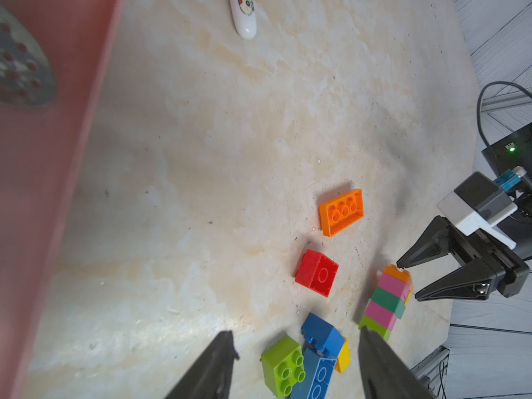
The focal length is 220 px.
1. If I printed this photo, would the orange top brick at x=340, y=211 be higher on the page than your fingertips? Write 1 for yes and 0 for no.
1.
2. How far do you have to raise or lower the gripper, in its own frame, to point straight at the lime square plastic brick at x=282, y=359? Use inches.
4 in down.
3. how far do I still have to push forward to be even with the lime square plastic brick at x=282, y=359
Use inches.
2 in forward.
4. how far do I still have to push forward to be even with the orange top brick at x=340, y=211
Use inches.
6 in forward.
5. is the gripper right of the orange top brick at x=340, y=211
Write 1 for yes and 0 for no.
0
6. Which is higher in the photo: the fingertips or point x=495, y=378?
The fingertips.
